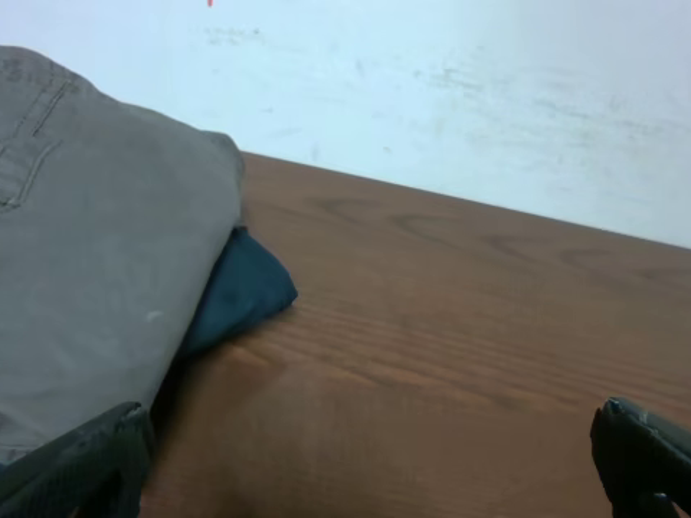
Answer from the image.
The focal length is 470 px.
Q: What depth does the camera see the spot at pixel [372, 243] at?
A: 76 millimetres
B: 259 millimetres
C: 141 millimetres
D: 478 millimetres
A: D: 478 millimetres
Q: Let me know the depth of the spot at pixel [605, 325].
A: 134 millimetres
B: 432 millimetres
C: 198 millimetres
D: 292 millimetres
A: B: 432 millimetres
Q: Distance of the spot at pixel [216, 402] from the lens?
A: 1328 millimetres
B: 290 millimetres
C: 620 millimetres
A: B: 290 millimetres
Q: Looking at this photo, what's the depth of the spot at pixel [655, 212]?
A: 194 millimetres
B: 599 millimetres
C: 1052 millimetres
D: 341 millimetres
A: B: 599 millimetres
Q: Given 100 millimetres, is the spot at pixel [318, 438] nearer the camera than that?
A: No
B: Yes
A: A: No
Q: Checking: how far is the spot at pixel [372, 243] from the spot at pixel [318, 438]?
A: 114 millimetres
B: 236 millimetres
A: B: 236 millimetres
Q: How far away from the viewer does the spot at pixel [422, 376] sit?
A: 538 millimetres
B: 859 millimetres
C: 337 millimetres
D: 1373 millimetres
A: C: 337 millimetres
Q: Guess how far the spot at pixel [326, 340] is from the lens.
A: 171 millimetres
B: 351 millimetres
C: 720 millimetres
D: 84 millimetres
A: B: 351 millimetres
